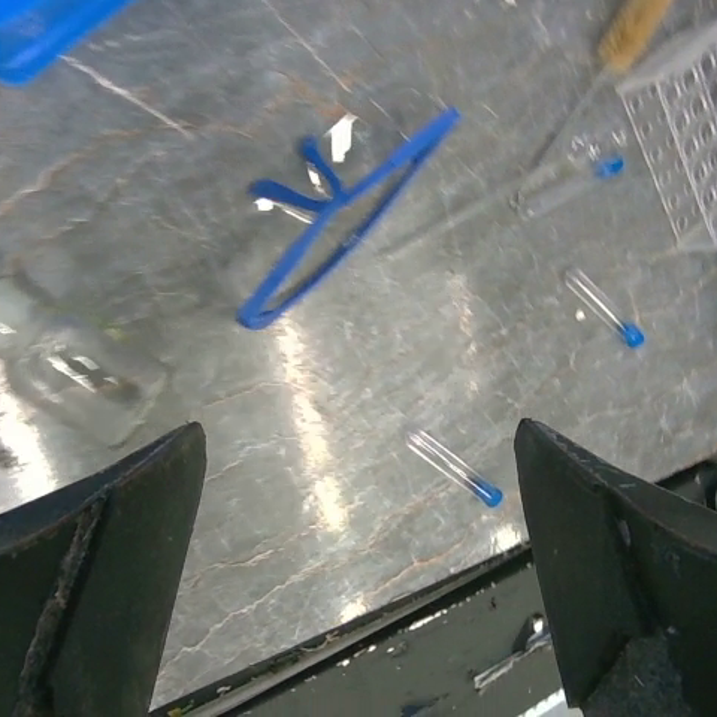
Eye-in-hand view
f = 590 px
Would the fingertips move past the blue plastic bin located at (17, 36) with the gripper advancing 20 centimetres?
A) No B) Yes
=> B
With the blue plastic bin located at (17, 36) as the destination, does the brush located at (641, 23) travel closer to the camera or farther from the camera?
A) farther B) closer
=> B
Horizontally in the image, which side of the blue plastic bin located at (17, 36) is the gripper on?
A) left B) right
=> B
